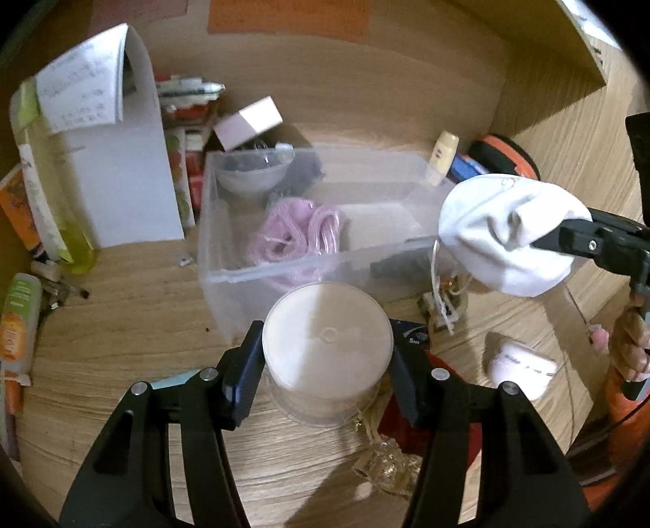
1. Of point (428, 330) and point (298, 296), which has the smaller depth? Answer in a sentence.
Point (298, 296) is in front.
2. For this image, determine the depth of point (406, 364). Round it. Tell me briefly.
Maybe 0.08 m.
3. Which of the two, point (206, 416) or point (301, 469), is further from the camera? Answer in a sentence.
My answer is point (301, 469).
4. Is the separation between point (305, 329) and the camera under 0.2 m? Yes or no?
yes
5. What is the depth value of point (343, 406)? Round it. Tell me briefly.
About 0.09 m from the camera.
